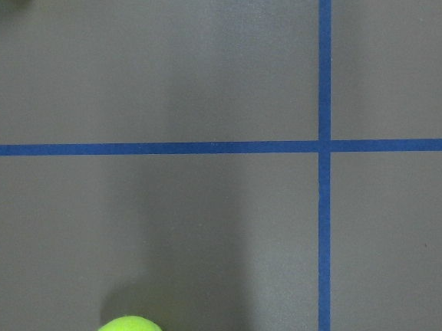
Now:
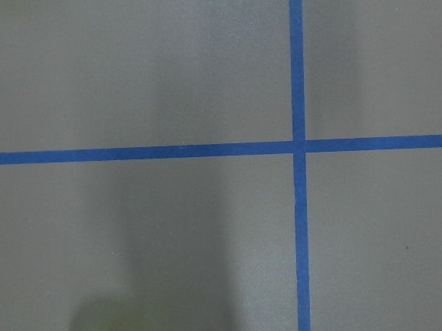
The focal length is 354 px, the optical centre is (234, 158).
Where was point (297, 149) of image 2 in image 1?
[322, 149]
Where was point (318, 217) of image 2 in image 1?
[340, 213]
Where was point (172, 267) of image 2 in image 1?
[200, 256]
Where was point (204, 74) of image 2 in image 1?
[236, 76]
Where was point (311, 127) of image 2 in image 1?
[337, 128]
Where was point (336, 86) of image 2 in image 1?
[361, 90]
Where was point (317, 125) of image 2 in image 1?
[342, 126]
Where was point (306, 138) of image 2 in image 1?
[331, 138]
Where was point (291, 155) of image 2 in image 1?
[316, 154]
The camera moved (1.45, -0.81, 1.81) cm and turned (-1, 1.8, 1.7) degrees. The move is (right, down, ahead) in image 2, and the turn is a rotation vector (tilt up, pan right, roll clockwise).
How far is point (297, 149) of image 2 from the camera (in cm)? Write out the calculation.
In image 1: (322, 149)
Lens distortion: small
Corrected for the turn = (322, 149) rotated by (1, -1.8, -1.7) degrees = (310, 140)
Disparity in x = 310 - 297 = 13 px
Pixels from centre = 310 - 234 = 76 px
Depth = (focal length × move right - pixels from centre × move ahead) / disparity = (354 × 1.45 - 76 × 1.81) / 13 = (513.3 - 137.56) / 13 = 375.74 / 13 = 28.9 cm
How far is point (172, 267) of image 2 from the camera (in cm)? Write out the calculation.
In image 1: (200, 256)
Lens distortion: small
Corrected for the turn = (200, 256) rotated by (1, -1.8, -1.7) degrees = (192, 251)
Disparity in x = 192 - 172 = 20 px
Pixels from centre = 192 - 234 = -42 px
Depth = (focal length × move right - pixels from centre × move ahead) / disparity = (354 × 1.45 - (-42) × 1.81) / 20 = (513.3 - (-76.02)) / 20 = 589.32 / 20 = 29.5 cm
